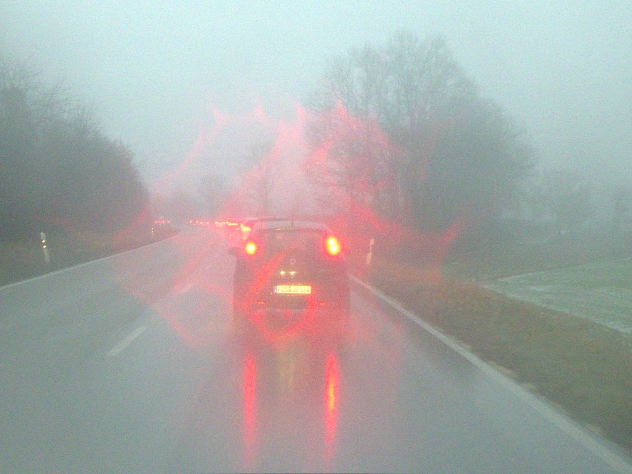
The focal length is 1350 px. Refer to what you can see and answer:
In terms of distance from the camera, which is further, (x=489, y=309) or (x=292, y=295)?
(x=489, y=309)

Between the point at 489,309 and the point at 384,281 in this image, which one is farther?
the point at 489,309

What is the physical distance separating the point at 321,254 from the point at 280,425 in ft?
7.70

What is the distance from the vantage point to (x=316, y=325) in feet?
59.6

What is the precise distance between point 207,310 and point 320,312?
5.00 feet

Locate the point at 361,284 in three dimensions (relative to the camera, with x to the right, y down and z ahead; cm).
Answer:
(62, 63, 1822)

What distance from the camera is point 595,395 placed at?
10984 mm

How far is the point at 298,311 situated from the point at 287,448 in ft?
6.00

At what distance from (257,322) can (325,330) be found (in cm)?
91

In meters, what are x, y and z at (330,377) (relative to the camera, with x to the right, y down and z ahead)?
(0.20, 1.88, 18.17)

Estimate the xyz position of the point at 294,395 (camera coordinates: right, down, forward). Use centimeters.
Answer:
(-29, 210, 1812)

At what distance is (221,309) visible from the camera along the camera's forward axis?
18.2m

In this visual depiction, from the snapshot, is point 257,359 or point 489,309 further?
point 489,309

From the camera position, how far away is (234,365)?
59.6 feet

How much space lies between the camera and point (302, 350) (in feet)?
59.8

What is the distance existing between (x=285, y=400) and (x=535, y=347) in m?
4.03

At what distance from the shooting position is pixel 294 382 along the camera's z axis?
18.2 m

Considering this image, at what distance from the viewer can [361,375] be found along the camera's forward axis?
18.1 m

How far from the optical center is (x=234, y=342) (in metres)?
18.2

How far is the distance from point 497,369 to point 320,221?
5.23 meters

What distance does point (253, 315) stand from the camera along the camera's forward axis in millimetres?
18166
